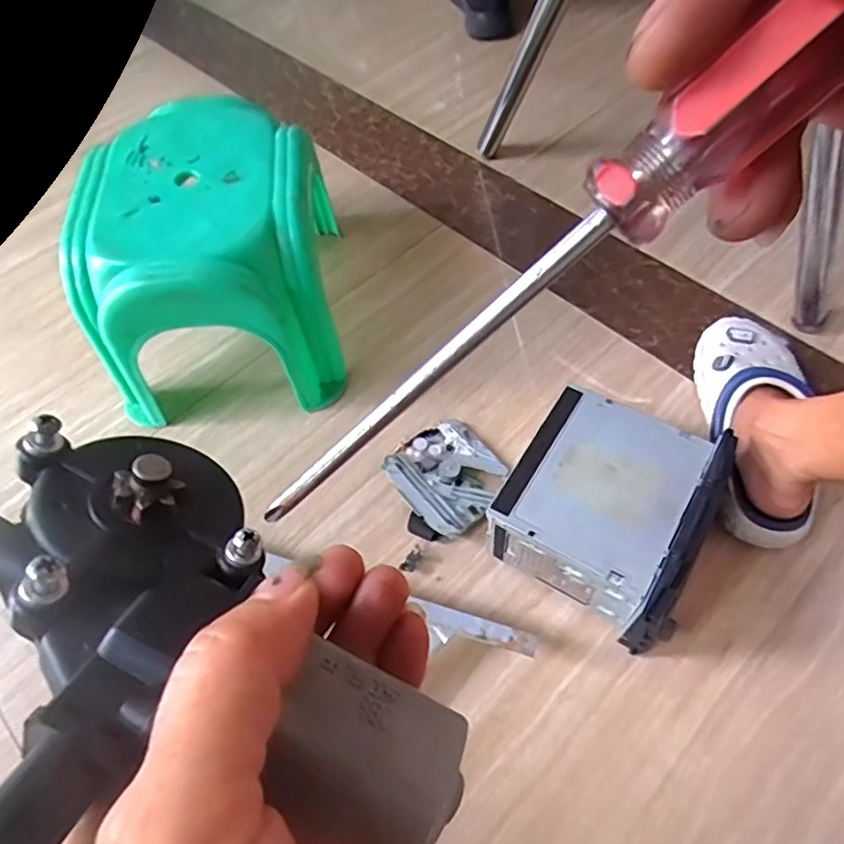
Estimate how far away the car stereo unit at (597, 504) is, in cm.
62.6
